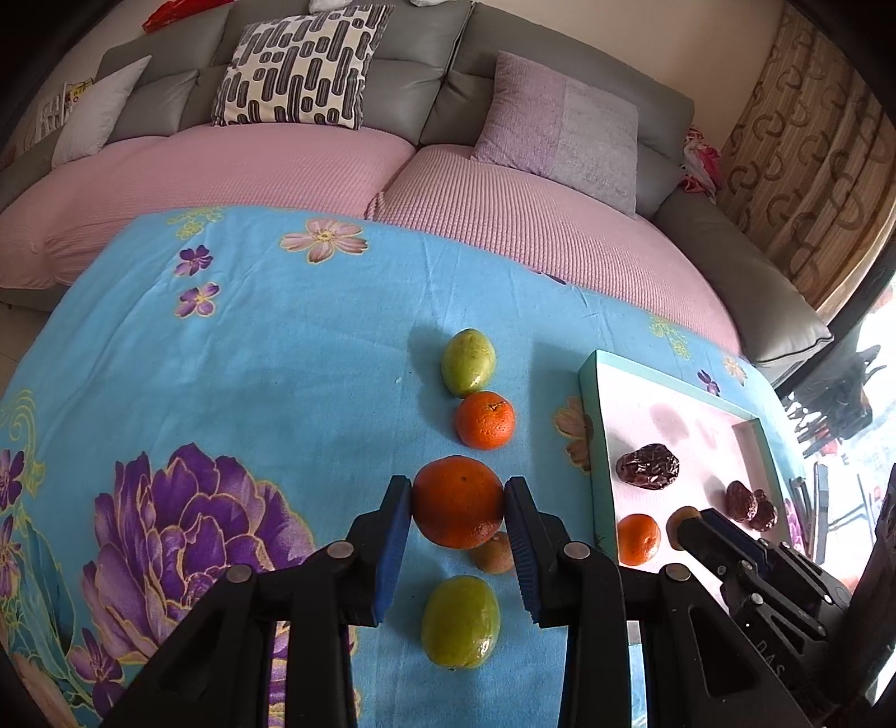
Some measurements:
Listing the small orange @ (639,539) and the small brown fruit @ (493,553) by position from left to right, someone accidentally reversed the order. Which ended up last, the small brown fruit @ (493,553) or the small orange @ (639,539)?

the small brown fruit

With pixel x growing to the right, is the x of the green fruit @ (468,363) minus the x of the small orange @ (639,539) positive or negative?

negative

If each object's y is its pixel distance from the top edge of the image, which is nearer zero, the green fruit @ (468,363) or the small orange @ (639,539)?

the green fruit

